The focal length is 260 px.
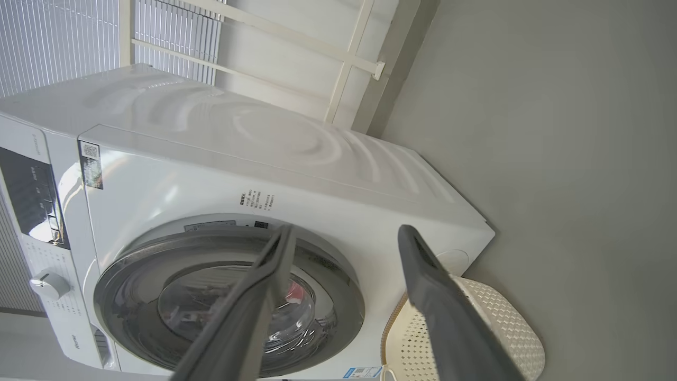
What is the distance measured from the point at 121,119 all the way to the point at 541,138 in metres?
0.690

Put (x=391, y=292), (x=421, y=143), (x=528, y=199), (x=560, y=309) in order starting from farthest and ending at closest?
(x=421, y=143) → (x=391, y=292) → (x=528, y=199) → (x=560, y=309)

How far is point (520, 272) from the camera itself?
0.453m

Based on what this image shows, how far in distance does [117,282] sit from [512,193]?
687mm

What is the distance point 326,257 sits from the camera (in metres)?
0.400

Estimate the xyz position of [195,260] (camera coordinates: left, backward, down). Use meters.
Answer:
(0.212, -0.387, 0.108)

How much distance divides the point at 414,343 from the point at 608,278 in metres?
0.387

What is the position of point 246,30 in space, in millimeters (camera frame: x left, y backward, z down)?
(340, -959, -593)

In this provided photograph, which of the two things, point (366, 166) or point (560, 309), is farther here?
point (366, 166)

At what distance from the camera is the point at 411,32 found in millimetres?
915

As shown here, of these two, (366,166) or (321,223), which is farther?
(366,166)

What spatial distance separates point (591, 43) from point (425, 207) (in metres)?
0.381

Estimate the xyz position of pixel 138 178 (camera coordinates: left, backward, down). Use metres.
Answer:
(0.263, -0.337, -0.013)

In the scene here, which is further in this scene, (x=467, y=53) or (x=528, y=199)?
(x=467, y=53)

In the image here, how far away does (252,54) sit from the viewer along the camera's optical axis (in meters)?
1.005

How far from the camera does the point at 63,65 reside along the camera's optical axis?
0.918 m

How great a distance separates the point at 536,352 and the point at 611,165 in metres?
0.288

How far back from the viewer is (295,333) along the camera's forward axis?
0.573 metres

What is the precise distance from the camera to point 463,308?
0.069 m

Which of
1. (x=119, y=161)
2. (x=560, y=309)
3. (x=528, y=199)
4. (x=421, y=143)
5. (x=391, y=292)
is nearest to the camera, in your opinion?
(x=119, y=161)

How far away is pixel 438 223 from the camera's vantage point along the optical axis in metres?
0.454

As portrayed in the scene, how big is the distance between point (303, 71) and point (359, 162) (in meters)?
0.698

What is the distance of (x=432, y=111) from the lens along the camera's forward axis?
2.628ft
